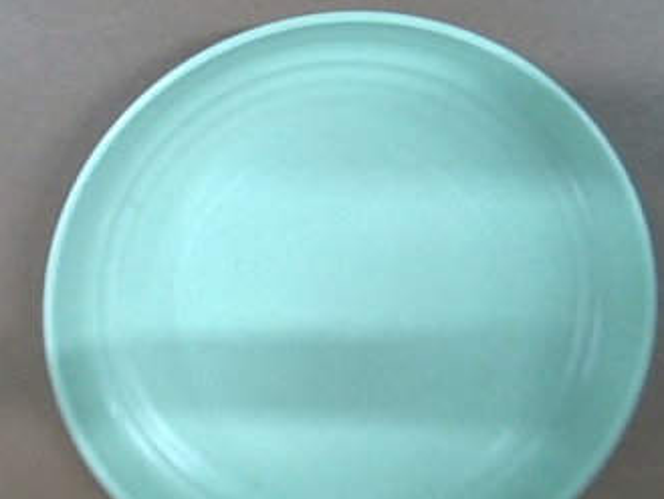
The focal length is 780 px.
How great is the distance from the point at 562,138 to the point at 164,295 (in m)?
0.142

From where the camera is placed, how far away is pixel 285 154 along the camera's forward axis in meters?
0.267

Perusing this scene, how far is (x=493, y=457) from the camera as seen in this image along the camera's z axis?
0.963 ft

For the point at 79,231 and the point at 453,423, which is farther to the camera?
the point at 453,423

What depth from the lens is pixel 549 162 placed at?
26.7 centimetres

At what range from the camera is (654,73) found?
279mm

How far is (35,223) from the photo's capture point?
0.876ft

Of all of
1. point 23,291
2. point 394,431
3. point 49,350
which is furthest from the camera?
point 394,431

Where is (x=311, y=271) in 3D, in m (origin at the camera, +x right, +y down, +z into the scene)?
(-0.008, 0.008, 0.277)

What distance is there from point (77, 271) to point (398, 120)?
0.118m

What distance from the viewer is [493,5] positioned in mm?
269

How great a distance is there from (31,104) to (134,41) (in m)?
0.041

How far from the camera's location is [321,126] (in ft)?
0.872

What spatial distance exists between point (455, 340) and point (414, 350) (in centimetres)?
1.5

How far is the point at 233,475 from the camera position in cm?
28.6

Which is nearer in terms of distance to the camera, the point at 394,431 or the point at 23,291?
the point at 23,291

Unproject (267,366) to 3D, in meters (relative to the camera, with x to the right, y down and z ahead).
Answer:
(-0.024, 0.042, 0.282)

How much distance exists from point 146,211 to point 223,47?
62 millimetres

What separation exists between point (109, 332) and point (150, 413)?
1.33 inches

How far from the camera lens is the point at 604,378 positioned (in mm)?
276

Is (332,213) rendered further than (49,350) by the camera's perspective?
Yes

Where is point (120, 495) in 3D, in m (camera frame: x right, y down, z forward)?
(-0.073, 0.085, 0.261)

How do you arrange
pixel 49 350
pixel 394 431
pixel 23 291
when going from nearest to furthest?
1. pixel 49 350
2. pixel 23 291
3. pixel 394 431
